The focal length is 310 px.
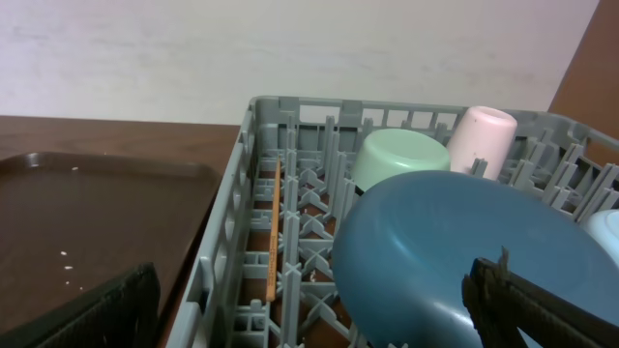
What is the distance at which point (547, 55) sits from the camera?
0.579 metres

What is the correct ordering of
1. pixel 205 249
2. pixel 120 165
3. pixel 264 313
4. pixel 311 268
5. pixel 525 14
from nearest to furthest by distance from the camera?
pixel 205 249 → pixel 264 313 → pixel 311 268 → pixel 120 165 → pixel 525 14

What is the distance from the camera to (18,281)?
27.4 centimetres

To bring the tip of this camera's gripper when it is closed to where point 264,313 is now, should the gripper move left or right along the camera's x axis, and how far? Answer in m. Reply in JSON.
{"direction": "left", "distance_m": 0.035}

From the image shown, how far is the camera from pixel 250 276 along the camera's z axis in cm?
29.3

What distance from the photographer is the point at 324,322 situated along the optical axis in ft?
0.853

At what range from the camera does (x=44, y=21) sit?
1.681 feet

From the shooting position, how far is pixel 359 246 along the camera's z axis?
193 mm

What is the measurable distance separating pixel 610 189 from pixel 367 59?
395 mm

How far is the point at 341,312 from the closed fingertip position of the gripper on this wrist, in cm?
19.5

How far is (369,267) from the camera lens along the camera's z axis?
7.08 inches

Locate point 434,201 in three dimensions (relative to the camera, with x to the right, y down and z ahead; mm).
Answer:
(90, 20, 220)

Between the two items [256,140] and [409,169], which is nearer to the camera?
[409,169]

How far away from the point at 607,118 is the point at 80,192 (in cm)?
79.3

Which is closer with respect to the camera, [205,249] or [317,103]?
[205,249]

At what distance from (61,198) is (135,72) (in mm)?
280

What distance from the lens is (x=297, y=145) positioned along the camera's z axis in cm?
49.8

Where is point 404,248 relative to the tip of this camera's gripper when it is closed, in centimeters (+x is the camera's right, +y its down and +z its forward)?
(5.6, 0.9, 8.3)

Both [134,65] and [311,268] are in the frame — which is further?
[134,65]

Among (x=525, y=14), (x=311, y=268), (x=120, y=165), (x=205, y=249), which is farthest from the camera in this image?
(x=525, y=14)

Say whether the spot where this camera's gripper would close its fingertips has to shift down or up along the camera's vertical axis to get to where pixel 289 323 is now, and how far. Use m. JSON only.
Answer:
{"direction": "down", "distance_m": 0.073}

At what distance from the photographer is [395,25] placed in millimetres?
543

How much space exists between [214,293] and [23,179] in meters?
0.386

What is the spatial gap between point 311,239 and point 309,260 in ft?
0.092

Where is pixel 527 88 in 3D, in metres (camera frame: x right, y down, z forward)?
(0.433, -0.165, 0.610)

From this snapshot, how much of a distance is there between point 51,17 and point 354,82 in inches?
20.49

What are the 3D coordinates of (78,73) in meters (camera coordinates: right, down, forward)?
(-0.408, -0.177, 0.556)
